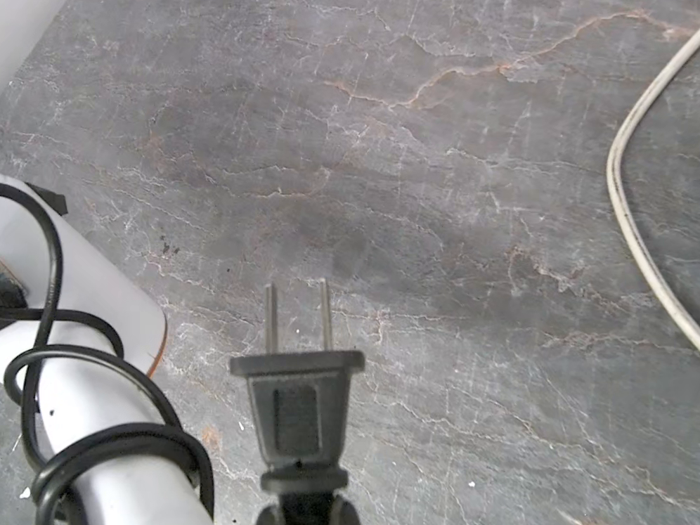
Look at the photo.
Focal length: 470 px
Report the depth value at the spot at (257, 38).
Depth: 42 cm.
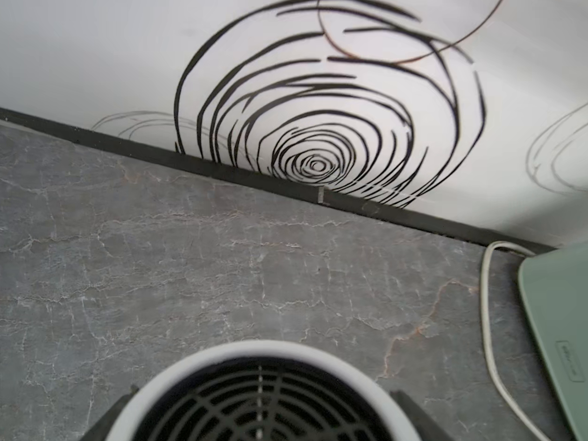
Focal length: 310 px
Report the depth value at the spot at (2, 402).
Depth: 20 cm.
